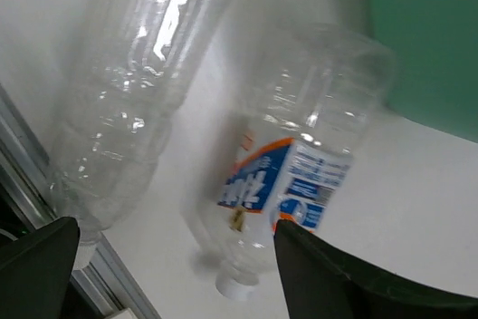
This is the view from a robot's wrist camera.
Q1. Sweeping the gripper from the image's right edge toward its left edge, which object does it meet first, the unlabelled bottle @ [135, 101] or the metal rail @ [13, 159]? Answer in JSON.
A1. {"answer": "the unlabelled bottle"}

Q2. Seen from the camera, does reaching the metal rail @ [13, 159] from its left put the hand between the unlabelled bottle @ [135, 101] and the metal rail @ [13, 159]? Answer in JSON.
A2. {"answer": "no"}

